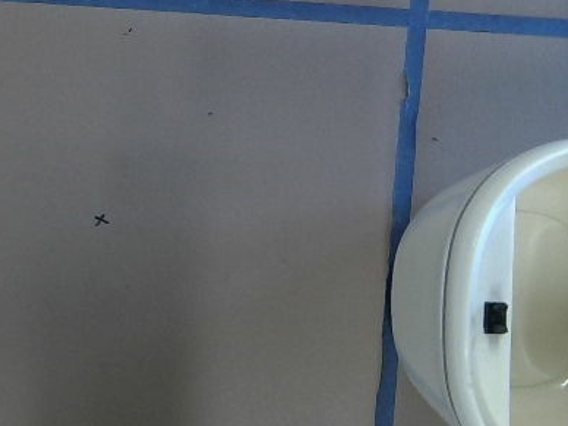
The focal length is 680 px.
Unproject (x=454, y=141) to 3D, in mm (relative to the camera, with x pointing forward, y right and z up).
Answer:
(386, 93, 39)

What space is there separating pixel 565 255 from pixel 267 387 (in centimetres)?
17.7

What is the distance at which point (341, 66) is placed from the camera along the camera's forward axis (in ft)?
1.26

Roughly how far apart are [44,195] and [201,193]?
3.48 inches

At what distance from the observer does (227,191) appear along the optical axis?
378mm

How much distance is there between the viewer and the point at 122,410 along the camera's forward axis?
1.207ft

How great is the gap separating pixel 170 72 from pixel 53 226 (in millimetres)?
108

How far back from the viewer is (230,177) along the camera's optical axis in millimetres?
378

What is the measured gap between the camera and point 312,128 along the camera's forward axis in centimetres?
38.2

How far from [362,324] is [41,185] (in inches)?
7.70

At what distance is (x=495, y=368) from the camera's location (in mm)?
250

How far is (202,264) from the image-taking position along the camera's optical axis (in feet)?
1.23

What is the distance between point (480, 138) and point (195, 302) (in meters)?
0.18

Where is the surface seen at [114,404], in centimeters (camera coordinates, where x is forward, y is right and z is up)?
(36.8, -9.5, -10.8)

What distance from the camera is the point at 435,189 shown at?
0.38m

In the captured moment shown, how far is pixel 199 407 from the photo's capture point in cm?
37.0

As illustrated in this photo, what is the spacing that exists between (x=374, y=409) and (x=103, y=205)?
0.19 metres

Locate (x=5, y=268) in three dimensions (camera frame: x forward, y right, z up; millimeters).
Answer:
(368, -157, -31)
